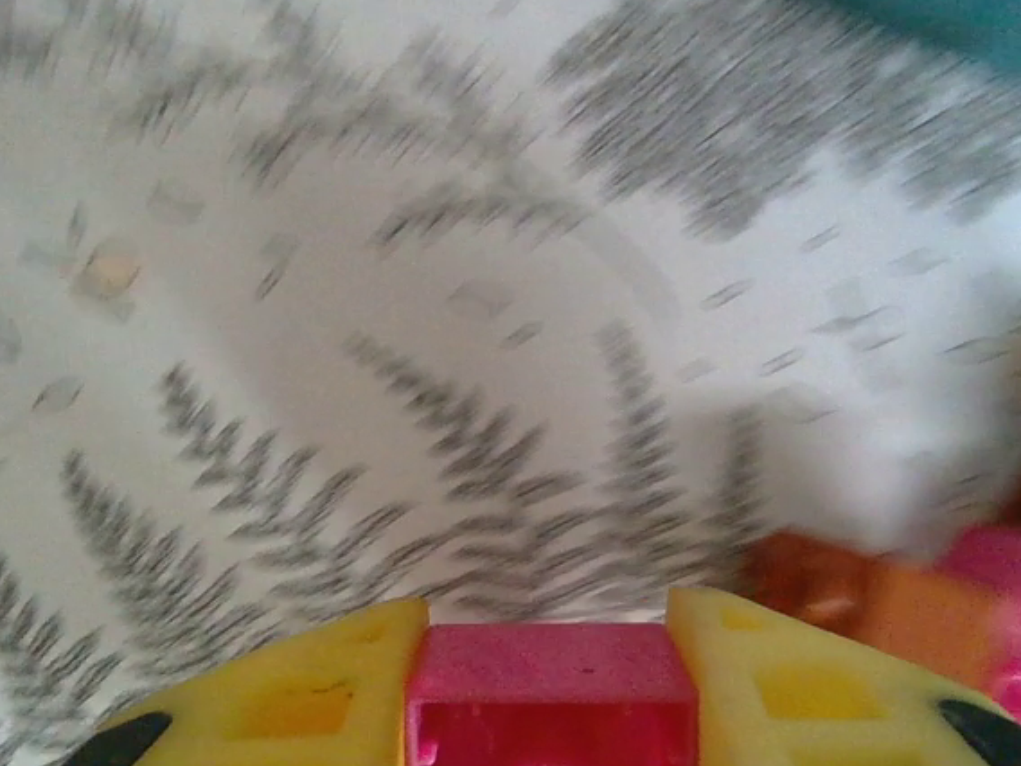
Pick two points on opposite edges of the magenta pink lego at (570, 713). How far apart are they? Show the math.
Physical span ≈ 3.0 cm
Endpoints: (407, 713), (696, 713)
Span in the image = 696 - 407 = 289 px
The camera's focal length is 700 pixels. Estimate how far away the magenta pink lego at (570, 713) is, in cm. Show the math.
Distance = focal length * physical span / span in the image = 700 * 3.0 / 289 = 7.3 cm
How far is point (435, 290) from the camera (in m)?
0.12
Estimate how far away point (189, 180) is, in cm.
11.4
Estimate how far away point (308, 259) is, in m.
0.12
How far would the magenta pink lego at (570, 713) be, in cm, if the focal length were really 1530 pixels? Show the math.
Distance = focal length * physical span / span in the image = 1530 * 3.0 / 289 = 15.9 cm
